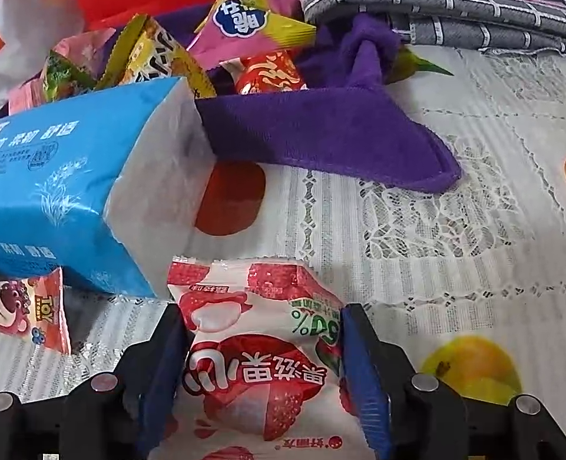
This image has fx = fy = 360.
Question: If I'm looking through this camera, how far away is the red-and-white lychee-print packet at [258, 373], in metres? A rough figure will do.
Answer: 0.09 meters or so.

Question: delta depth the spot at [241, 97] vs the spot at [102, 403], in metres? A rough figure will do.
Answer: Something like 0.10 meters.

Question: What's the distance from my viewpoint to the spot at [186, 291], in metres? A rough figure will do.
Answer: About 0.10 meters.

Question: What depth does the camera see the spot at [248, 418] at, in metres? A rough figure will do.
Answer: Roughly 0.08 meters.

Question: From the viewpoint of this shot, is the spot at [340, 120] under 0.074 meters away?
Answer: no

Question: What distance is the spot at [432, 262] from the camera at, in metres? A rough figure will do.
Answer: The depth is 0.13 meters.

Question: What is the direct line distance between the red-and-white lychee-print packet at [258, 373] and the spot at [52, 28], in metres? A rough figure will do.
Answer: About 0.45 meters.

